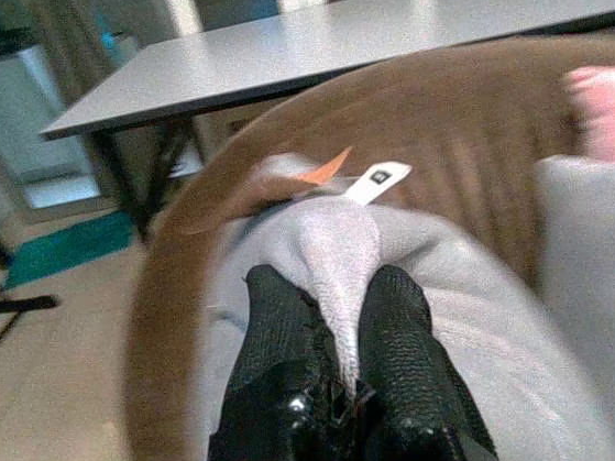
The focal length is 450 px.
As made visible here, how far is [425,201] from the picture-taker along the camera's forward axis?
0.540 metres

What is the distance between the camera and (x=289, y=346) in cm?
6.4

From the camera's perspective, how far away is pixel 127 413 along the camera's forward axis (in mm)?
374

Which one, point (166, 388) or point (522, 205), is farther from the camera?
point (522, 205)

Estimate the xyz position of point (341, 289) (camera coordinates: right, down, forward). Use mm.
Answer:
(6, 10, 75)

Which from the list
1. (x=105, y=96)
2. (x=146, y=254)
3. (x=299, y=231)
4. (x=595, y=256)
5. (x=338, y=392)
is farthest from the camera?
(x=105, y=96)

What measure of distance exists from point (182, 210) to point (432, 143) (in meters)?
0.307

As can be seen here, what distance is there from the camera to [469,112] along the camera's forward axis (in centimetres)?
54.8

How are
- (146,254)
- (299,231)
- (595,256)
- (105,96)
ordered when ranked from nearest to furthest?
(299,231)
(595,256)
(146,254)
(105,96)

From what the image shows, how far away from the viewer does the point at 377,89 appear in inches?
22.14

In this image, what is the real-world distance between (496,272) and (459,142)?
44.0 cm

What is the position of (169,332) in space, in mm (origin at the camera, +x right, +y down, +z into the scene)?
(-123, 92, 393)

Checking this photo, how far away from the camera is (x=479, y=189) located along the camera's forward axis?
548mm

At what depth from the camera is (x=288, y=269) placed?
0.082m

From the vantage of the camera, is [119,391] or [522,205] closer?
[119,391]

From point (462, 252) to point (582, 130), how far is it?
0.462 m

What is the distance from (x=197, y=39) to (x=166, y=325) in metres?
0.916

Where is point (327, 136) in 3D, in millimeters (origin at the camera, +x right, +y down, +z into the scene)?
(24, -111, 532)

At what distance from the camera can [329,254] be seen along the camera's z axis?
0.268ft

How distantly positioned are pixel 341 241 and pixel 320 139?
0.458 m

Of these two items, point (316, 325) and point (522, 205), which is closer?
point (316, 325)

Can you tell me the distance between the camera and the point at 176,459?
35.5 cm
